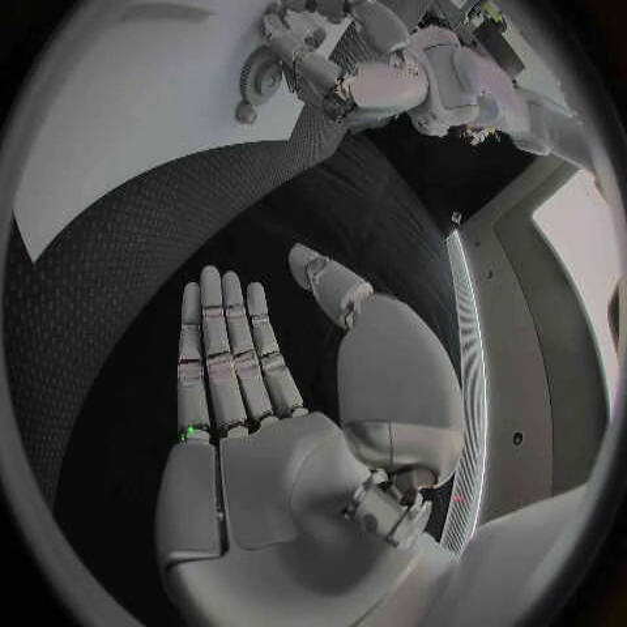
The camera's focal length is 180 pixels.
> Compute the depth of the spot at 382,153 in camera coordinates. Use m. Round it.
Its depth is about 1.78 m.
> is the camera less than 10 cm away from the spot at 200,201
nope
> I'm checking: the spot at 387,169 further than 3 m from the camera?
nope
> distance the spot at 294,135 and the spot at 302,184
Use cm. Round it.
It comes to 81 cm.
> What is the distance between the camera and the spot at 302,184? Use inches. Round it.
Estimated at 40 in.
